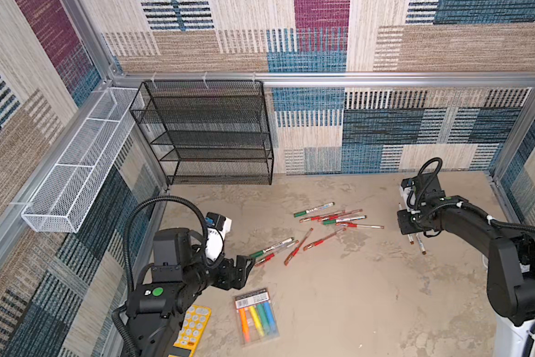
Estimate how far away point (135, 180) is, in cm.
109.6
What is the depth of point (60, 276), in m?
0.771
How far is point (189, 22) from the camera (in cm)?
84.8
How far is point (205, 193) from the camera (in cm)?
118.6
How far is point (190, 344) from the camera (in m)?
0.851
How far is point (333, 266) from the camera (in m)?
0.999
